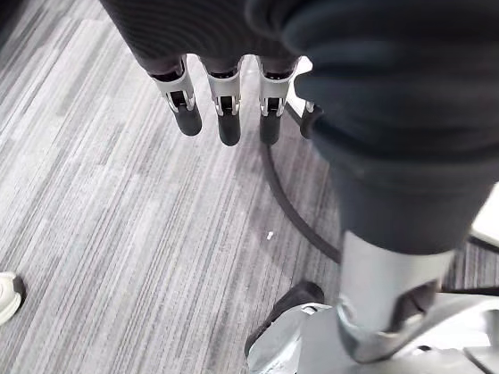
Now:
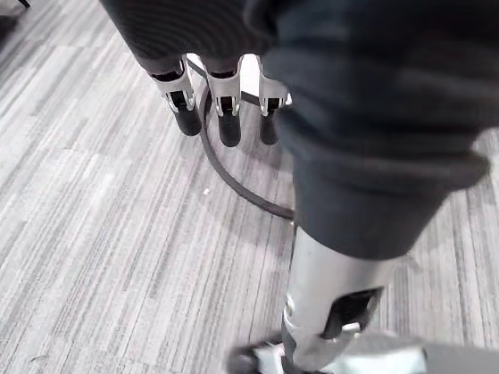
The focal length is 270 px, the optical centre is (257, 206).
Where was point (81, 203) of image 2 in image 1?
[122, 238]
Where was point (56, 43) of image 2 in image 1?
[81, 15]
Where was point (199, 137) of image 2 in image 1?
[260, 159]
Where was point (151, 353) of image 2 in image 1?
out of view
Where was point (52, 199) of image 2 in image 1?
[88, 230]
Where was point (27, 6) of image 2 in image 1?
out of view
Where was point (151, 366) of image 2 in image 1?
out of view
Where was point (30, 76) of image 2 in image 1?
[52, 61]
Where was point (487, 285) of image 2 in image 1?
out of view
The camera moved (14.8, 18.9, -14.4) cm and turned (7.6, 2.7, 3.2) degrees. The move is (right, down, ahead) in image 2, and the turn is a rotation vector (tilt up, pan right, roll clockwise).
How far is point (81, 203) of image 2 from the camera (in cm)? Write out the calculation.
Match in image 1: (122, 238)
Lens distortion: small
Corrected for the turn = (122, 238) rotated by (-7.6, -2.7, -3.2) degrees = (105, 285)
Disparity in y = 285 - 203 = 82 px
Pixels from centre = 285 - 206 = 79 px
Depth = (focal length * move down - pixels from centre * move ahead) / disparity = (270 * 18.9 - 79 * (-14.4)) / 82 = (5103 - (-1137.6)) / 82 = 6240.6 / 82 = 76.1 cm
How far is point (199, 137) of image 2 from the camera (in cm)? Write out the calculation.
Match in image 1: (260, 159)
Lens distortion: small
Corrected for the turn = (260, 159) rotated by (-7.6, -2.7, -3.2) degrees = (246, 196)
Disparity in y = 196 - 137 = 59 px
Pixels from centre = 196 - 206 = -10 px
Depth = (focal length * move down - pixels from centre * move ahead) / disparity = (270 * 18.9 - (-10) * (-14.4)) / 59 = (5103 - 144) / 59 = 4959 / 59 = 84.1 cm
